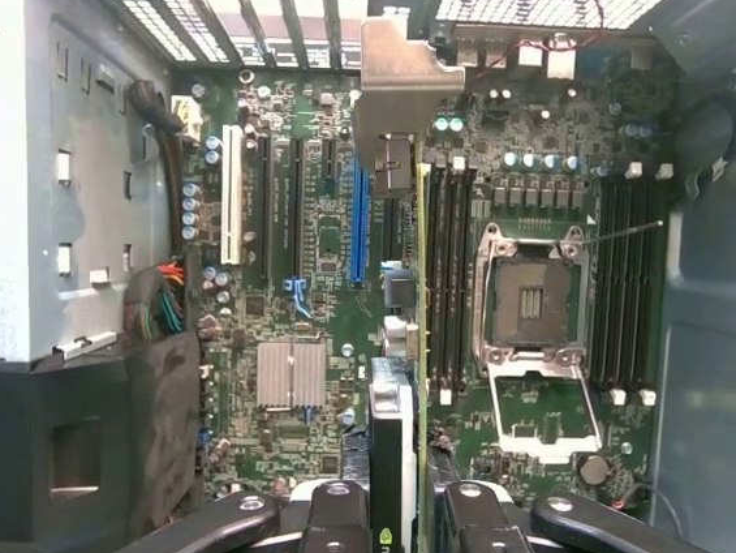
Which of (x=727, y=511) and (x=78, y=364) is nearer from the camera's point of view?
(x=78, y=364)

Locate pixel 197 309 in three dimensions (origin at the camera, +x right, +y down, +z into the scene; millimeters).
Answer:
(-110, 21, 329)

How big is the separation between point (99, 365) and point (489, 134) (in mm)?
262

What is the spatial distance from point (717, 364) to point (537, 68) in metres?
0.204

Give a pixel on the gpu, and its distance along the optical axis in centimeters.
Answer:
[390,478], 12.1 centimeters

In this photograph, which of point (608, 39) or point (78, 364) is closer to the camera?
point (78, 364)

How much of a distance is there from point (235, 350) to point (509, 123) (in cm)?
23.4

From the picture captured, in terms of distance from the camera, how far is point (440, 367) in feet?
1.111

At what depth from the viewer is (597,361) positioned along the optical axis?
0.342m

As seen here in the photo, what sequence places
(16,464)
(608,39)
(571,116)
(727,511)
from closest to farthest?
(16,464) < (727,511) < (608,39) < (571,116)

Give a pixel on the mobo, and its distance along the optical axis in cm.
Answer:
[327,254], 33.7 cm

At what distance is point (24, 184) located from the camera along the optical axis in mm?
190

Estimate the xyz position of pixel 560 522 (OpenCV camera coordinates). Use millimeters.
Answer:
(35, 45, 91)

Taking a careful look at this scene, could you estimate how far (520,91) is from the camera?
0.334 m

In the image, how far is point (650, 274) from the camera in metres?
0.342

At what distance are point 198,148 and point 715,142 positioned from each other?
31.5cm

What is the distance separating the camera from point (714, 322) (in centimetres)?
29.6

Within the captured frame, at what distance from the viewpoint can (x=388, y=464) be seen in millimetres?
122

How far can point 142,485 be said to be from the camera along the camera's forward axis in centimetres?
23.8
